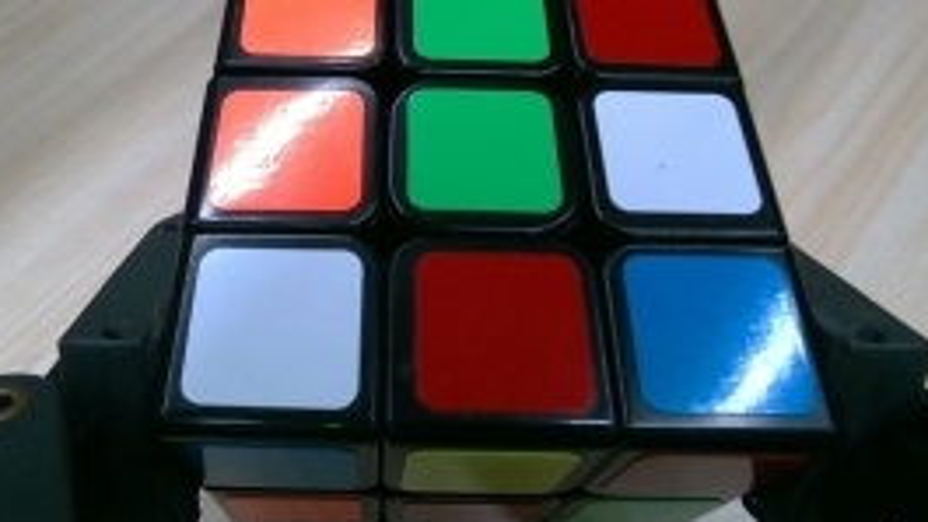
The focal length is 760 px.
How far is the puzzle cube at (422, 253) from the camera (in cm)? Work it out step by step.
Physical size ≈ 5.6 cm
Opposite edges: (187, 253), (793, 253)
Size in the image = 793 − 187 = 606 px
Distance = focal length × physical size ÷ size in the image = 760 × 5.6 ÷ 606 = 7.0 cm
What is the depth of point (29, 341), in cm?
13.7
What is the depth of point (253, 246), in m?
0.070
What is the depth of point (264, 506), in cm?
7.9
